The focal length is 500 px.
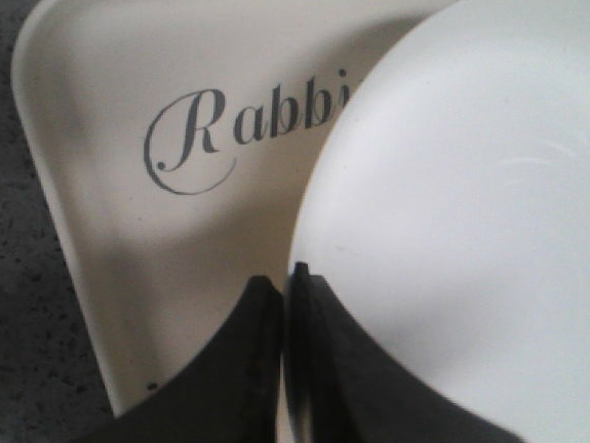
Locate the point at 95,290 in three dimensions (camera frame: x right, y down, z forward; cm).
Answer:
(-5.7, 2.0, 14.4)

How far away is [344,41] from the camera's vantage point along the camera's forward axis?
18.2 cm

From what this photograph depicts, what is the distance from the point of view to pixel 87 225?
0.471 ft

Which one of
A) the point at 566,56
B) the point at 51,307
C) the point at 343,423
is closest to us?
the point at 343,423

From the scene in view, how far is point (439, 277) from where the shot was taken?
165 mm

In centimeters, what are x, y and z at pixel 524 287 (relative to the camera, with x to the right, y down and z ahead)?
(7.9, 2.3, 17.8)

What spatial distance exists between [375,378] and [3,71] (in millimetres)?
136

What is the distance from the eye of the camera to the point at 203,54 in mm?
164

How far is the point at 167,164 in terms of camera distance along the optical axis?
15.7cm

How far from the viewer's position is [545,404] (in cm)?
18.5

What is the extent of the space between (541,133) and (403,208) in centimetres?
6.0

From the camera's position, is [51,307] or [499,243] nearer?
[51,307]

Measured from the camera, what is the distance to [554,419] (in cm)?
18.7

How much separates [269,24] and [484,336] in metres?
0.13

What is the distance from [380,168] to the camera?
154mm

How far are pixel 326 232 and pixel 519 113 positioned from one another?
8.0 centimetres

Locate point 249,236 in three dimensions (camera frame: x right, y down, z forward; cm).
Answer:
(-1.5, 0.5, 16.3)

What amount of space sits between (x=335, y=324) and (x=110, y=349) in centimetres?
8.0

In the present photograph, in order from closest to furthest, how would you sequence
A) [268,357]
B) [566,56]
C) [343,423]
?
1. [343,423]
2. [268,357]
3. [566,56]

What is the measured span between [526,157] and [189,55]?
0.390 feet

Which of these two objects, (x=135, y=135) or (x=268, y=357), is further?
(x=135, y=135)

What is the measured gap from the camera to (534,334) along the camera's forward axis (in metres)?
0.18
